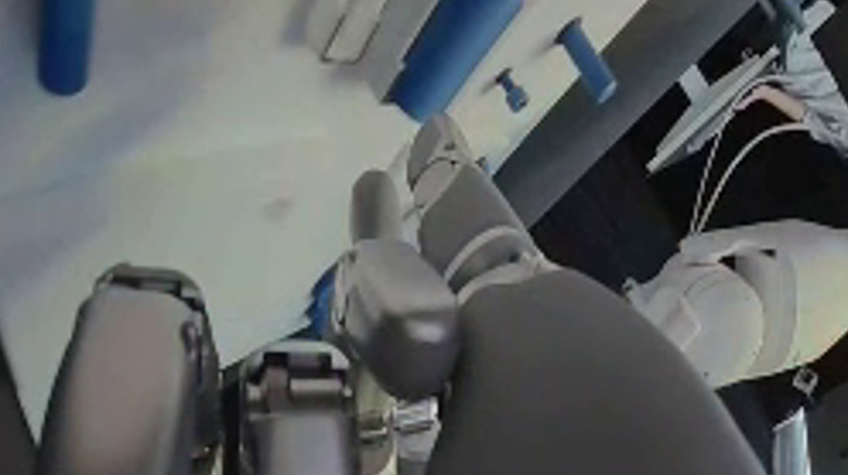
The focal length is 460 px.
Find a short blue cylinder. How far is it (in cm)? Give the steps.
Position in the image: (470, 18)
Edges: (427, 19), (479, 58)
Span in pixels = √((479 − 427)² + (58 − 19)²) = 65 px
Real span ≈ 2.3 cm
Distance = focal length × real span ÷ span in pixels = 460 × 2.3 ÷ 65 = 16.3 cm
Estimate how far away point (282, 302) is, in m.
0.328
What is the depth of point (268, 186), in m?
0.206
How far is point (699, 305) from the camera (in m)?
0.330
